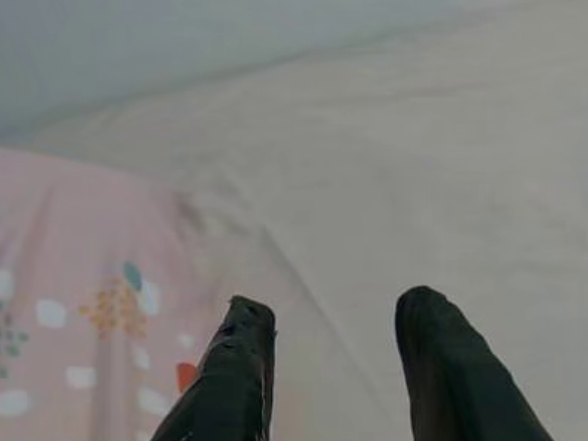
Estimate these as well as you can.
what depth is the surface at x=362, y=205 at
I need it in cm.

65.3 centimeters

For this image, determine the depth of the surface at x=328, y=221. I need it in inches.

25.2 inches

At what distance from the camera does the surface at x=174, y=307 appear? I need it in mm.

435 millimeters

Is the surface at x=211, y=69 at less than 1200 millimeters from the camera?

yes

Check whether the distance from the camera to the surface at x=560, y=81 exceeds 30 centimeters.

yes

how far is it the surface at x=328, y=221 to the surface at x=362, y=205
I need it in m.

0.043 meters

